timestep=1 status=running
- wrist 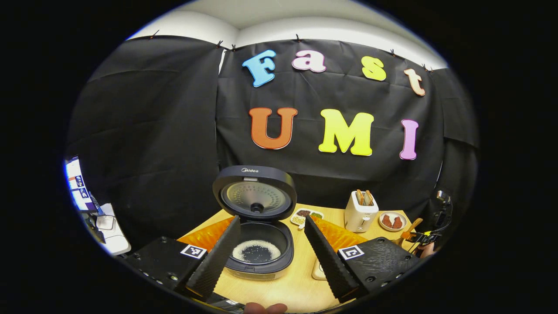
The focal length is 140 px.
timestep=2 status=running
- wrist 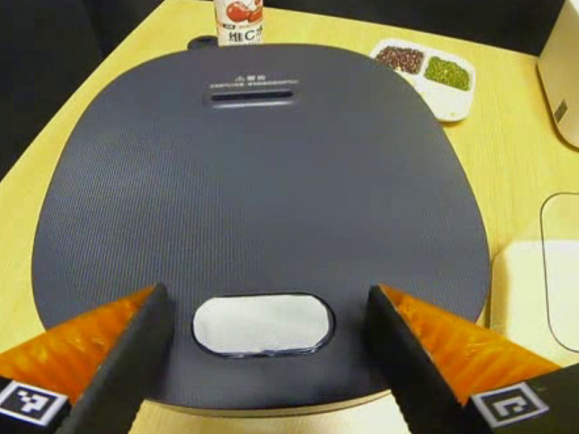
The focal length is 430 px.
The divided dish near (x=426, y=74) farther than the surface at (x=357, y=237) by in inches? 12.1 inches
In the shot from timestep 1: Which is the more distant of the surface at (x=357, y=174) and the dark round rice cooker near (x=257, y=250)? The surface at (x=357, y=174)
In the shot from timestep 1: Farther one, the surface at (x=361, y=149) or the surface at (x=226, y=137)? The surface at (x=226, y=137)
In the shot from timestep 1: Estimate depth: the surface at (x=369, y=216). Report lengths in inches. 16.5 inches
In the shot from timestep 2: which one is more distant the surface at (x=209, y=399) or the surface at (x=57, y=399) The surface at (x=209, y=399)
